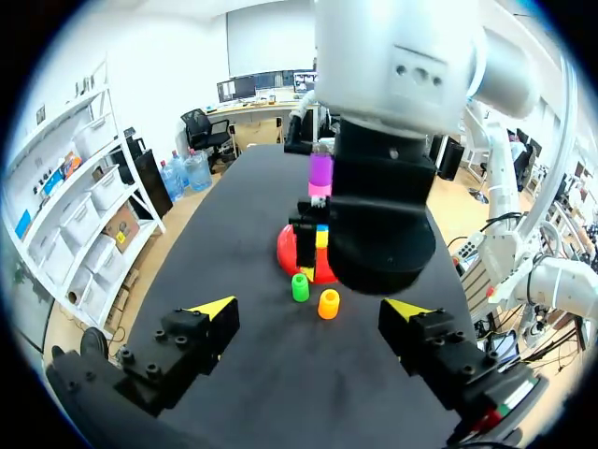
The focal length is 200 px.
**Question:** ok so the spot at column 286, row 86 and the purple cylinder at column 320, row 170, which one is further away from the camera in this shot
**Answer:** spot at column 286, row 86

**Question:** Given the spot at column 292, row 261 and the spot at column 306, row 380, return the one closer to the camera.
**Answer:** spot at column 306, row 380

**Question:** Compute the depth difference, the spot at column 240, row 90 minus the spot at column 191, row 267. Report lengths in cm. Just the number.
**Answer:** 200.9

